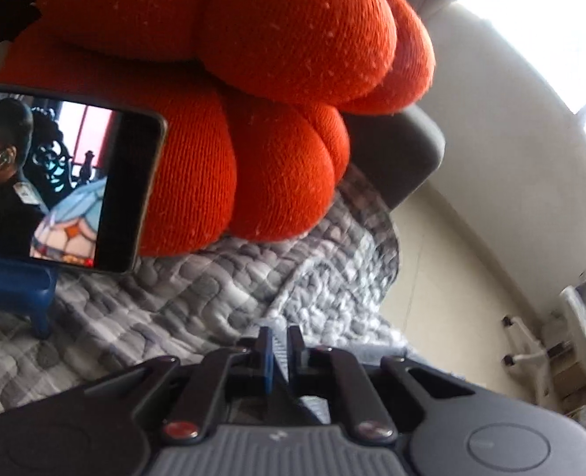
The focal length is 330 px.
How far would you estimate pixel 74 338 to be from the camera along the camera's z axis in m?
0.151

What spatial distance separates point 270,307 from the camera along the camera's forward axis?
0.239 m

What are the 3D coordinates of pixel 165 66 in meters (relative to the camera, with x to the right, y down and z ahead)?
(-0.084, -0.117, 0.190)

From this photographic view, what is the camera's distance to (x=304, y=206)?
247 mm

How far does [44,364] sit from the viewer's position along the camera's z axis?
136mm

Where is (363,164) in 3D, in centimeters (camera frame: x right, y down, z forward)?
(9.5, -10.0, 43.2)

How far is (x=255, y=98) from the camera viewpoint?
23.5cm

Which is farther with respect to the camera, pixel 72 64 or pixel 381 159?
pixel 381 159

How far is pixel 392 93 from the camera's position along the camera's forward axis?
220mm

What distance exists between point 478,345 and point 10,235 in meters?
1.533

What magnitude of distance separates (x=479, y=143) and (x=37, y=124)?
1.988m

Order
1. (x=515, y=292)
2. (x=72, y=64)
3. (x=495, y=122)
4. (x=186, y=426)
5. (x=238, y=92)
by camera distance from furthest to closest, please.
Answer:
(x=515, y=292) → (x=495, y=122) → (x=238, y=92) → (x=72, y=64) → (x=186, y=426)

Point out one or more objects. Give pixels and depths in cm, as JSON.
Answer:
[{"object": "phone", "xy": [39, 175], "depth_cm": 10.6}, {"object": "orange knot cushion", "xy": [273, 78], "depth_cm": 16.6}]

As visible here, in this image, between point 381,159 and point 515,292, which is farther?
point 515,292

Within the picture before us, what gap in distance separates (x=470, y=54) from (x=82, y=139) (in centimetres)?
193.7

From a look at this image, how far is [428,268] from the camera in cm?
137.1

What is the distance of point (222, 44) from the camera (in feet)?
0.479

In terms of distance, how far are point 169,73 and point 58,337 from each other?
7.14 inches
